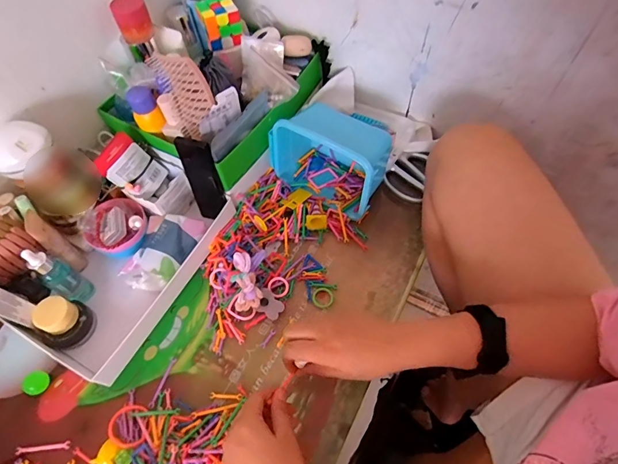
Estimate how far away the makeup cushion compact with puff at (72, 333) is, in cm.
51.7
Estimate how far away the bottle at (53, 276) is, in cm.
52.0
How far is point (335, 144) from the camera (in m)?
0.55
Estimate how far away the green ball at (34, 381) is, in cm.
50.1
